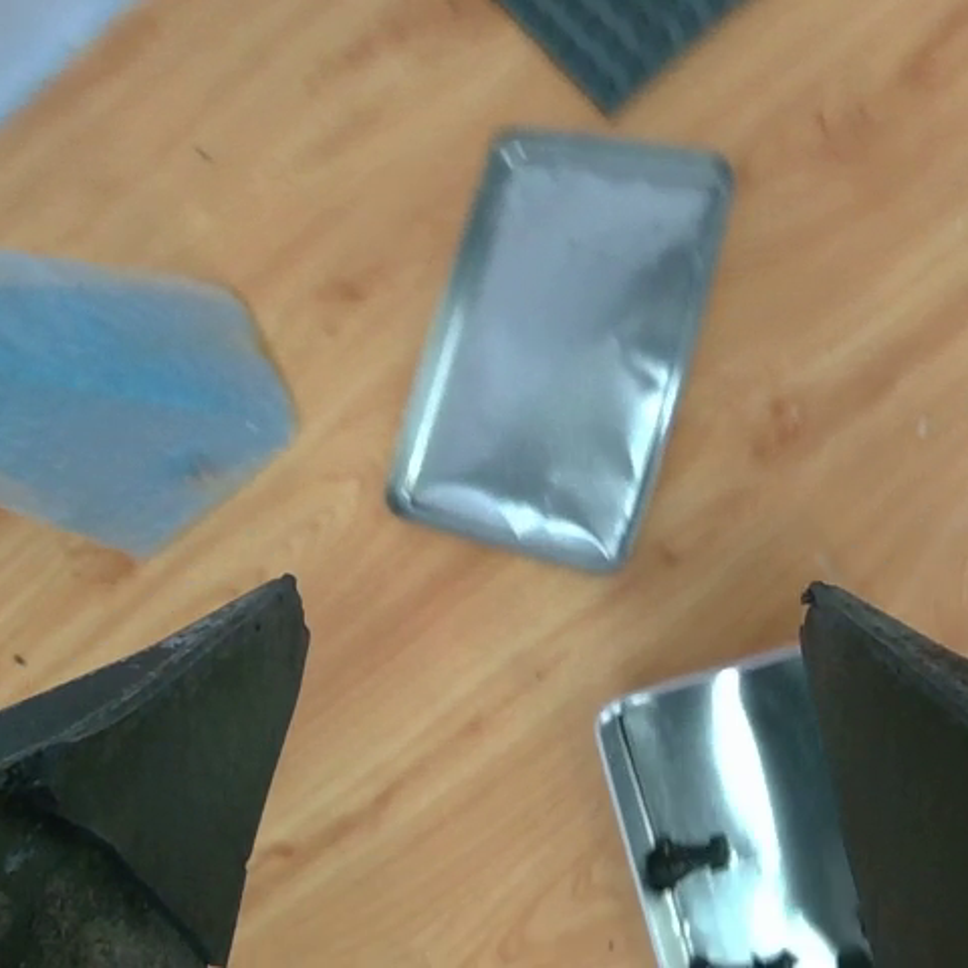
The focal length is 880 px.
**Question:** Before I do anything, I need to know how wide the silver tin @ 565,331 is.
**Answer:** Probably around 120 mm.

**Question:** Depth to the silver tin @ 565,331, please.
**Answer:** Close to 401 mm.

